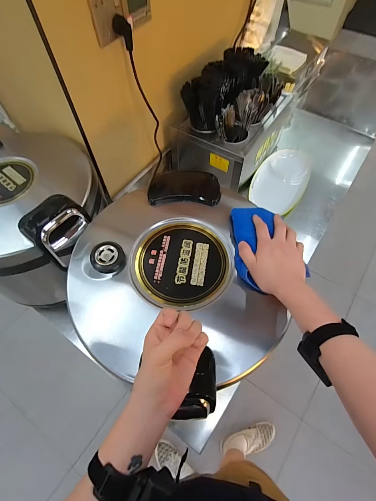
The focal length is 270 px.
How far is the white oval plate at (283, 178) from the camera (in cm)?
103.6
